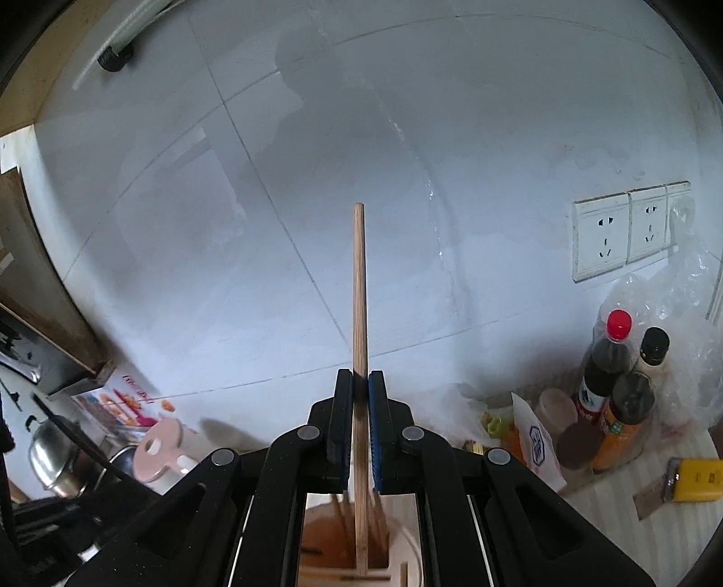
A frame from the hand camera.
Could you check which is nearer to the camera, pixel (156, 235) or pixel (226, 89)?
pixel (226, 89)
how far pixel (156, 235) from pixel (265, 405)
11.5 in
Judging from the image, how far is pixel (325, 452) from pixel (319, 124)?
8.9 in
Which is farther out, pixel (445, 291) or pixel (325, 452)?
pixel (445, 291)
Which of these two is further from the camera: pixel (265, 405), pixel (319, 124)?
pixel (265, 405)
